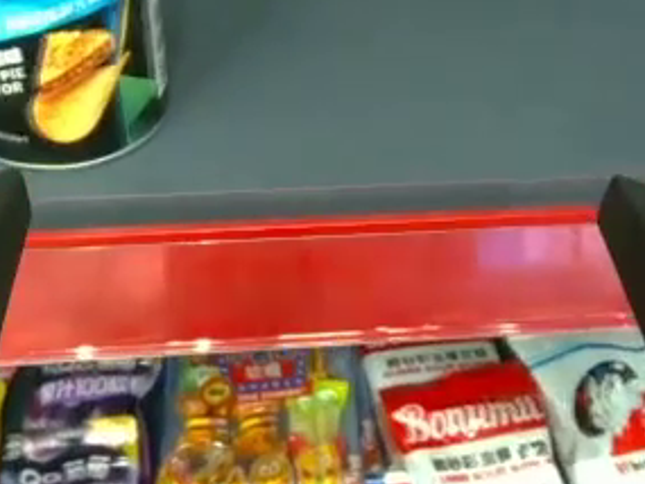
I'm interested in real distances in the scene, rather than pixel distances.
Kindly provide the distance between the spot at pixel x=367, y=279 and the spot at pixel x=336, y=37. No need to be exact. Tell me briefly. About 10 cm.
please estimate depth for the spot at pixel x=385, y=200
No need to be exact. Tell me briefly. 22 cm from the camera.
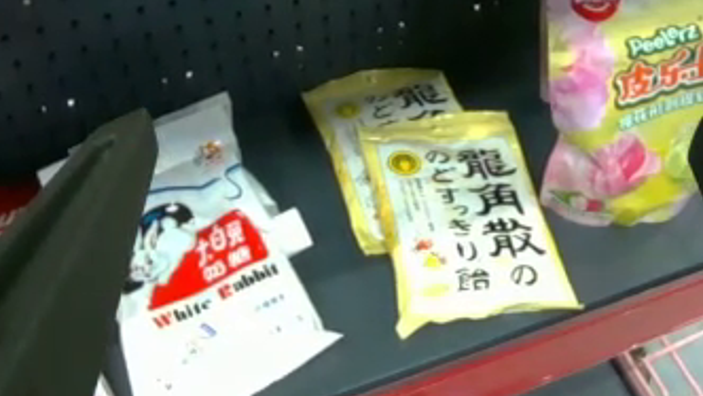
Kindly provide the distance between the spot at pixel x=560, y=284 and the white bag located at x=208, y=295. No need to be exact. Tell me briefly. About 25 cm.
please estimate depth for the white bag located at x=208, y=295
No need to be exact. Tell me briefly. 47 cm from the camera.
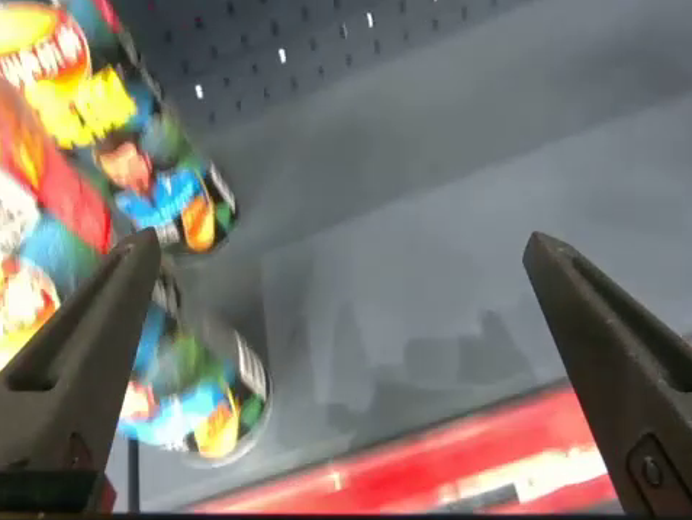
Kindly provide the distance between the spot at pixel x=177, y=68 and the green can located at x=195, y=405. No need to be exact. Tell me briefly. About 27 cm.
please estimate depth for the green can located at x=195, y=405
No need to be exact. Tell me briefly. 20 cm from the camera.
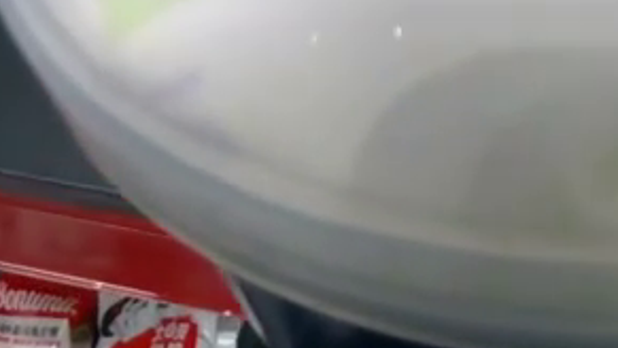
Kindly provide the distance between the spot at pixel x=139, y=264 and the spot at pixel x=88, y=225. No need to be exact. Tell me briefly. About 3 cm.
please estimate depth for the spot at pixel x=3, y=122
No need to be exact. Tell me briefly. 36 cm from the camera.
